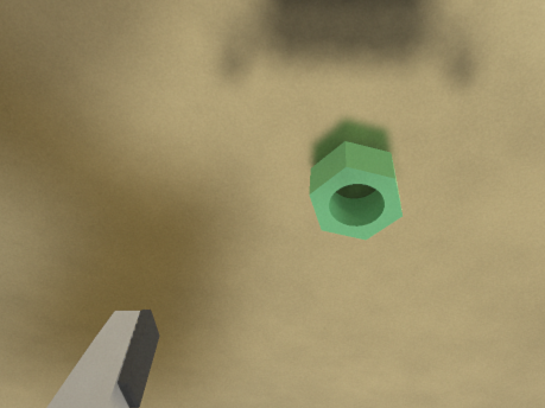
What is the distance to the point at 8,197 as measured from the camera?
0.581 feet

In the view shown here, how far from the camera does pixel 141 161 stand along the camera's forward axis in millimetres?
162

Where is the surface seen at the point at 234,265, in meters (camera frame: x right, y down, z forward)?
(-0.014, 0.023, 0.190)

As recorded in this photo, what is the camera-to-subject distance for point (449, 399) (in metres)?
0.240

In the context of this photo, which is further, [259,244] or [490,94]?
[259,244]

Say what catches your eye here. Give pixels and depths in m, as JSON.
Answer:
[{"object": "nut", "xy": [355, 210], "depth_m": 0.159}]

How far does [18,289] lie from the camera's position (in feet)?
0.689

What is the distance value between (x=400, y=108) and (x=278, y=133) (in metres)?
0.037

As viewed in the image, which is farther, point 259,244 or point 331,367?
point 331,367

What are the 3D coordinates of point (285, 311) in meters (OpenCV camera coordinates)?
(0.006, 0.044, 0.205)

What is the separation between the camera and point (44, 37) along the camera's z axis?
0.138 meters

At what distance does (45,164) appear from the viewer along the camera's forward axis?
0.166m

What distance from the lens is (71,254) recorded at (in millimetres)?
193

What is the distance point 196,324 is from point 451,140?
132 millimetres

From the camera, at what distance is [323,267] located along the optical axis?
0.611 ft

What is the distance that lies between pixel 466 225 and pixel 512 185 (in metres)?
0.021

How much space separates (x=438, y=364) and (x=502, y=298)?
0.167 feet

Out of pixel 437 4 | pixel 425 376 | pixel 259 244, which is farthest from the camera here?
pixel 425 376
